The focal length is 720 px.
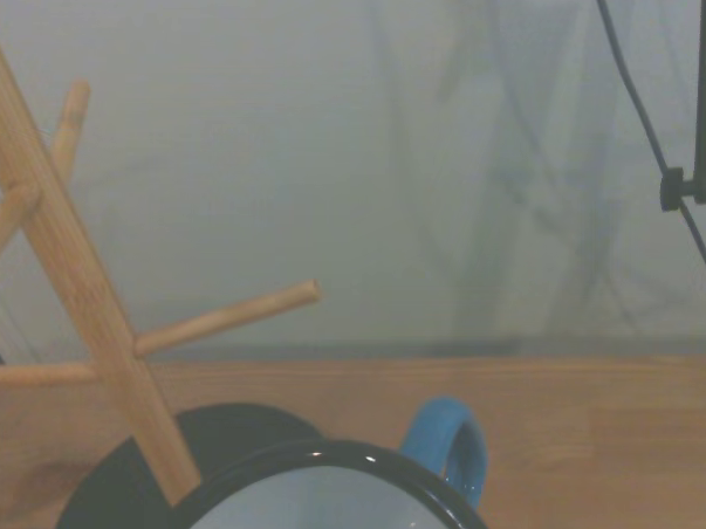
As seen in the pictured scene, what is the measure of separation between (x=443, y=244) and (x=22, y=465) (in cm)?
44.2

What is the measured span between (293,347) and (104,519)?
1.580 feet

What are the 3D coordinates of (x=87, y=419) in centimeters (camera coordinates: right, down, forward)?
(-16.9, 9.9, 46.1)

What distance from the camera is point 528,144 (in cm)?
66.0

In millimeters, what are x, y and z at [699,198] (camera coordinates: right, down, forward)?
(241, -46, 507)

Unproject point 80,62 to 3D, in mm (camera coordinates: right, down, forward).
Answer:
(-244, -182, 649)

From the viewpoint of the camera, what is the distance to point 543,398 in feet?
1.36

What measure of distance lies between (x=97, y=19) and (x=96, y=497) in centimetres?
41.8

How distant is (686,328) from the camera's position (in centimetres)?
78.0

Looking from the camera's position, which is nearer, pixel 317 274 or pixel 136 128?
pixel 136 128

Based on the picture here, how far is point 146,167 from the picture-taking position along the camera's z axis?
0.71 metres

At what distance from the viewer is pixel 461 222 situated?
2.365 feet

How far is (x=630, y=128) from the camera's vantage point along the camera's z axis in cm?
64.1

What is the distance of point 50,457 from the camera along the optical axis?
442 millimetres

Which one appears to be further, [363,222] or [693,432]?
[363,222]

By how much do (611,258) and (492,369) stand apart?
34.9 centimetres

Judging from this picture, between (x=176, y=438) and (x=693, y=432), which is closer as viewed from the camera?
(x=176, y=438)

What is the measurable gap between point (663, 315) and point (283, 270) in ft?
1.33

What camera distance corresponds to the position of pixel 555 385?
0.42m

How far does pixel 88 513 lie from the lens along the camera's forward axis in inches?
15.09

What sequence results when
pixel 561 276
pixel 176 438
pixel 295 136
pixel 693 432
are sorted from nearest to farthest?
pixel 176 438 → pixel 693 432 → pixel 295 136 → pixel 561 276

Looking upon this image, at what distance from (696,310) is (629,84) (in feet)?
1.21

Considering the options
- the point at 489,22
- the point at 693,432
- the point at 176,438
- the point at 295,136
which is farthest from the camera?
the point at 295,136
